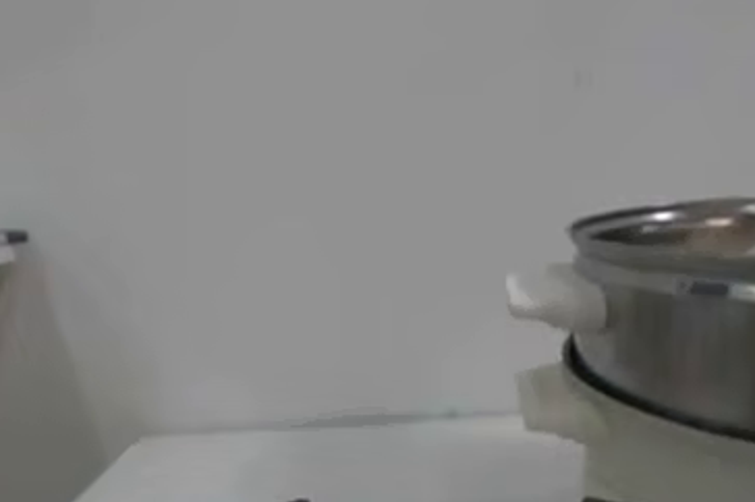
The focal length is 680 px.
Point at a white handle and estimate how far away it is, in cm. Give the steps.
Position in the image: (556, 297)
Opposite edges: (509, 297), (604, 297)
Size in the image = 604 - 509 = 95 px
Physical size ~ 4.7 cm
Depth = focal length * physical size / size in the image = 680 * 4.7 / 95 = 33.6 cm
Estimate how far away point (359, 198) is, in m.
0.654
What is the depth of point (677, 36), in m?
0.601
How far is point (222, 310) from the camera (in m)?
0.688
